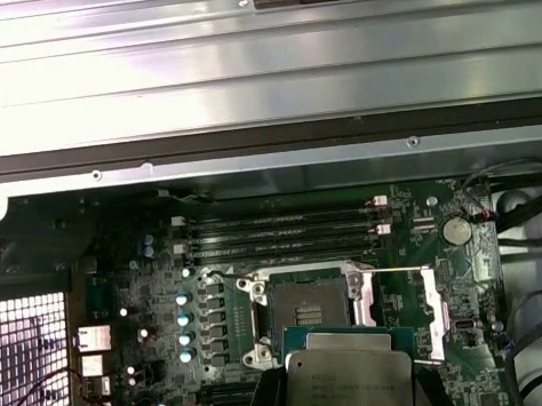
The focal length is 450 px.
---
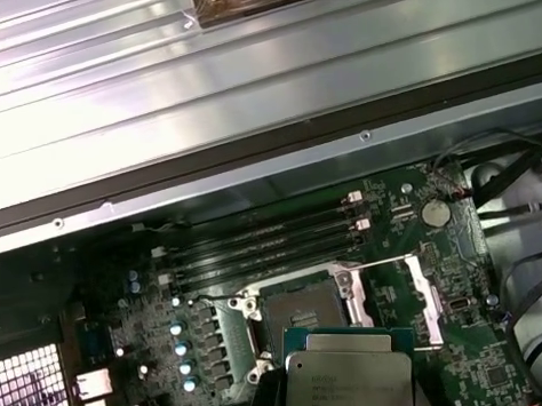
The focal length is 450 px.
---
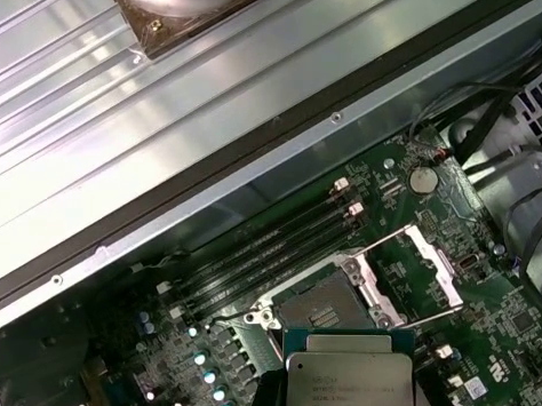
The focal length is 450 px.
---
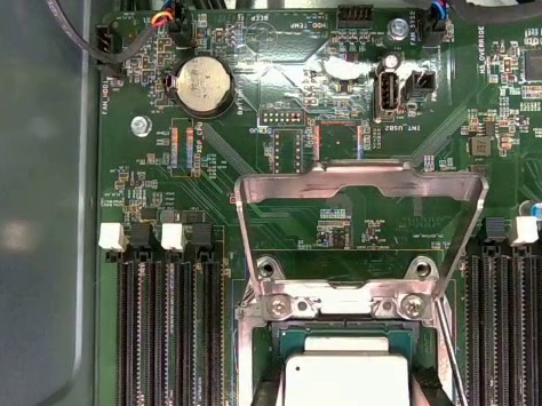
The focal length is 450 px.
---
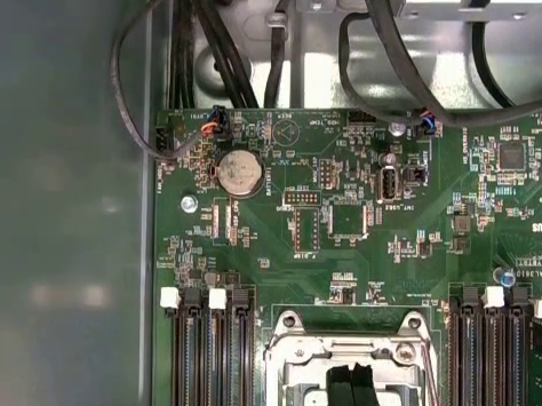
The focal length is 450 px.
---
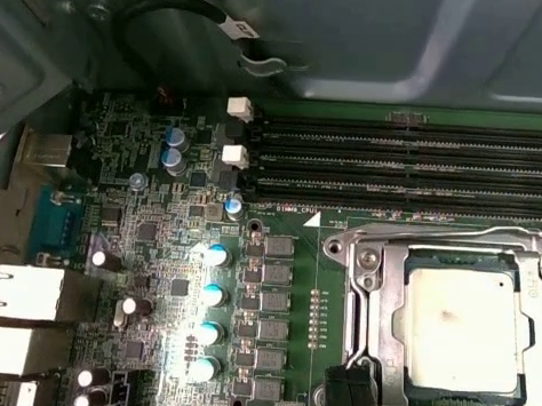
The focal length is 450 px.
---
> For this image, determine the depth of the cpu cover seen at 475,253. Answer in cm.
16.7
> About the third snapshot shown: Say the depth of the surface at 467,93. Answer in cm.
32.2
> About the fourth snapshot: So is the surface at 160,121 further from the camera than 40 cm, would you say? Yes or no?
no
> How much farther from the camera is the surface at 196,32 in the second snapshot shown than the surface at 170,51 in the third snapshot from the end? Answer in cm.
21.3
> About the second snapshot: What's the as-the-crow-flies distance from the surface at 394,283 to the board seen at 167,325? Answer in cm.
17.0
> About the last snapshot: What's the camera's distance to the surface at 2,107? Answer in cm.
13.7
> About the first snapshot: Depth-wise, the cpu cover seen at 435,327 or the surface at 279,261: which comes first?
cpu cover seen at 435,327
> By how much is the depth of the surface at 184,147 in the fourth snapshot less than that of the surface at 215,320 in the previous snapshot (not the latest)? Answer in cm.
3.3
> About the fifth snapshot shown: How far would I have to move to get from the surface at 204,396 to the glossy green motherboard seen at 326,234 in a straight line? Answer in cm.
9.0
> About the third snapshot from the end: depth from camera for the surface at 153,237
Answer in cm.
15.5
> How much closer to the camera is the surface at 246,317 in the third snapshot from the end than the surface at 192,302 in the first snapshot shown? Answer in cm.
18.0
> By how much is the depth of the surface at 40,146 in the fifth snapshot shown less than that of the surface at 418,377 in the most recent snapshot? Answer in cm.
2.2
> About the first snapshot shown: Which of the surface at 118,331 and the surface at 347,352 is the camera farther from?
surface at 118,331
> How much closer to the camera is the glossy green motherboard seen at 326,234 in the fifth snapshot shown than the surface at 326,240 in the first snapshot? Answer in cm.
13.0
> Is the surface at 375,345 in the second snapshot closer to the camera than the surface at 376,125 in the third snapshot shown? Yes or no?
yes
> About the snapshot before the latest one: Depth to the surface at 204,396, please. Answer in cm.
20.3
